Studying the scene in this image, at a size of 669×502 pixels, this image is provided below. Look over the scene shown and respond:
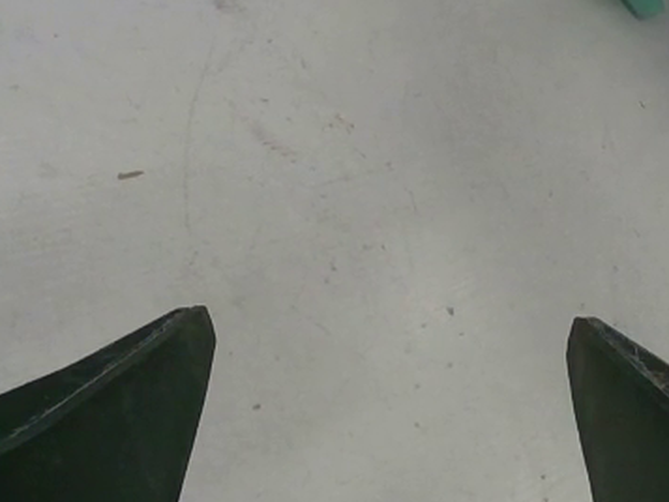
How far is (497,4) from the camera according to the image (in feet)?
1.729

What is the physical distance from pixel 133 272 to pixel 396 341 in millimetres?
138

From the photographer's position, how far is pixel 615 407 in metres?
0.111

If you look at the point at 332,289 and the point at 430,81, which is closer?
the point at 332,289

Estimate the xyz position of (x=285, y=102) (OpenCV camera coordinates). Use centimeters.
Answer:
(-2.7, -8.6, 43.0)

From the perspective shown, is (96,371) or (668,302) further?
(668,302)

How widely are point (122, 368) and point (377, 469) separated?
0.273 metres

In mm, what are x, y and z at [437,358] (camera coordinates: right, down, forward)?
(56, 59, 399)

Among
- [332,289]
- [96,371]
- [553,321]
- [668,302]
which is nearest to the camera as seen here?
[96,371]

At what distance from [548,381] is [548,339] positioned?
0.025 m

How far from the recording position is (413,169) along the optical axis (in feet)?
1.454

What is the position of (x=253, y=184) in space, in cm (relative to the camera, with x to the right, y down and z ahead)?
(-4.3, -3.6, 40.3)

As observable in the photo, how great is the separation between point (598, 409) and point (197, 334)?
7.7cm

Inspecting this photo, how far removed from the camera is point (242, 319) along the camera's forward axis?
37.2 cm

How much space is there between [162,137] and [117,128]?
22mm

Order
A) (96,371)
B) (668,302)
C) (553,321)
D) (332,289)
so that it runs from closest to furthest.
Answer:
(96,371) < (332,289) < (553,321) < (668,302)

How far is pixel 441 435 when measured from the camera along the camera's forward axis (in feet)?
1.257

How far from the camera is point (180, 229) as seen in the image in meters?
0.379

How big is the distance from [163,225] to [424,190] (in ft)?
0.505

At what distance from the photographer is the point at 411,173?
0.441 metres

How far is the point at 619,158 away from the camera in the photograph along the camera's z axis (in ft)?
1.670

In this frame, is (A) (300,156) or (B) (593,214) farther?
(B) (593,214)

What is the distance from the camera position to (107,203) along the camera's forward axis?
37.1cm
